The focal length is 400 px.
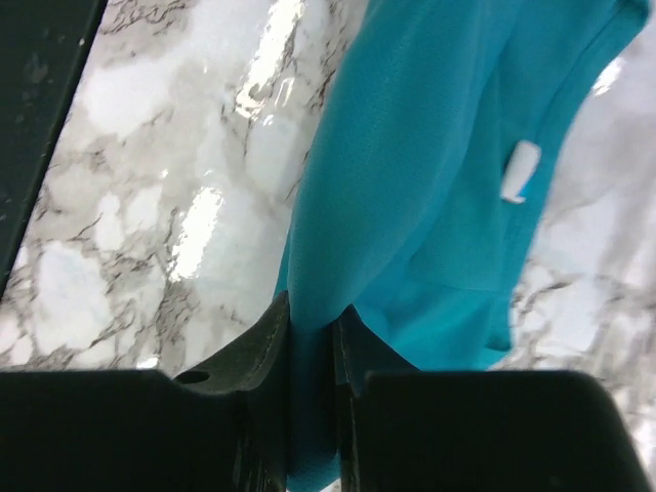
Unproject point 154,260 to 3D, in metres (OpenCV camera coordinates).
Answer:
(-0.085, 0.006, 0.193)

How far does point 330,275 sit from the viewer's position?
11.5 cm

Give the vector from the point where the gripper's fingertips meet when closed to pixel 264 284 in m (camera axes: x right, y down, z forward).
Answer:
(-0.026, -0.002, 0.046)

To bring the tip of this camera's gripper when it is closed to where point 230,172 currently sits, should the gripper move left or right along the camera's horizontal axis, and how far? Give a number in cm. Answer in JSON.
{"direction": "left", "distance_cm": 4.0}

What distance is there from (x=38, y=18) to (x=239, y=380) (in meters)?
0.195

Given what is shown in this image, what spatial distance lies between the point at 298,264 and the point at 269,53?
109 mm

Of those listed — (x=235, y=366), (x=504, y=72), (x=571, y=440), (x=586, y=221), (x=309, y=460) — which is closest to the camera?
(x=571, y=440)

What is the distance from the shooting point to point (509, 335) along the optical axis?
0.195 m

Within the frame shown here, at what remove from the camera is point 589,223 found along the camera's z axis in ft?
0.625

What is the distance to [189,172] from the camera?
0.609 feet

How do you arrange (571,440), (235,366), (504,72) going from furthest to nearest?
1. (504,72)
2. (235,366)
3. (571,440)

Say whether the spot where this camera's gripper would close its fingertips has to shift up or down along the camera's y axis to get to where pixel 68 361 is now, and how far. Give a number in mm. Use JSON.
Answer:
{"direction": "down", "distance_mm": 38}

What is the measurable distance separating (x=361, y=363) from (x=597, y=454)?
2.17 inches

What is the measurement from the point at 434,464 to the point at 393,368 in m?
0.051

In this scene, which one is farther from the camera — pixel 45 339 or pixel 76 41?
pixel 45 339

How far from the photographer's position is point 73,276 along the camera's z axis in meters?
0.194

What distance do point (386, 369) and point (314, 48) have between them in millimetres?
149

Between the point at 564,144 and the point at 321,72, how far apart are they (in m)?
0.116

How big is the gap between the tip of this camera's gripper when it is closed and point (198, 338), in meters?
0.083

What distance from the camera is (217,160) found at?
0.606ft

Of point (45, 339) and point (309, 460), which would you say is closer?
point (309, 460)

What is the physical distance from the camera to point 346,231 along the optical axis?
0.377ft

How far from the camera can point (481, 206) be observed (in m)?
0.178

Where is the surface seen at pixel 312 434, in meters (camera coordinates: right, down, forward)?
(-0.005, 0.053, 0.115)

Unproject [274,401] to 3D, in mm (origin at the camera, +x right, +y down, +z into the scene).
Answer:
(-12, 32, 83)

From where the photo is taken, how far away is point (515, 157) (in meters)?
0.175

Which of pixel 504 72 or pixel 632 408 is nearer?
pixel 504 72
